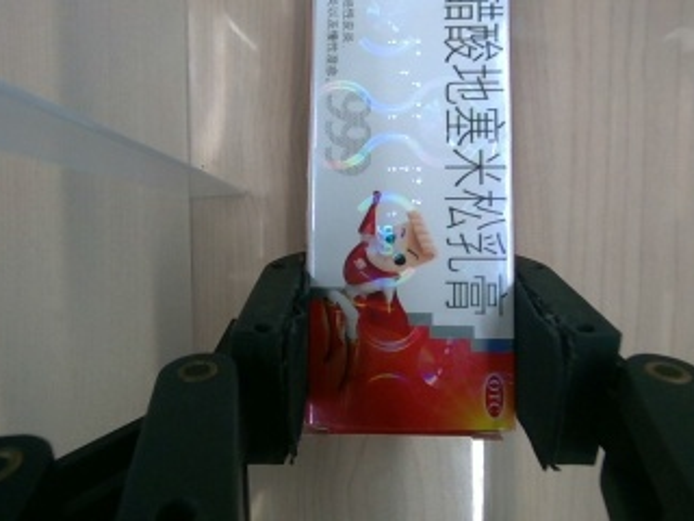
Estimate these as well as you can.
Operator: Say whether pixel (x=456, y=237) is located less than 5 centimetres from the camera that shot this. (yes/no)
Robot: No
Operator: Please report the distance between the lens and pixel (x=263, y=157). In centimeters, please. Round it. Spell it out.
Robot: Thirteen centimetres
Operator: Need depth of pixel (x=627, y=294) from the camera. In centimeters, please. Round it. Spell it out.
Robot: Thirteen centimetres
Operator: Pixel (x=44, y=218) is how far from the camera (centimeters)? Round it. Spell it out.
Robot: Thirteen centimetres
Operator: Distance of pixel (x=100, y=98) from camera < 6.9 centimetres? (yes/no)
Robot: No
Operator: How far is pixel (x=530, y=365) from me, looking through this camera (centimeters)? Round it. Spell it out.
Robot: Eight centimetres
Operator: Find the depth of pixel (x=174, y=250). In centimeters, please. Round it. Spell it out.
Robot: Thirteen centimetres
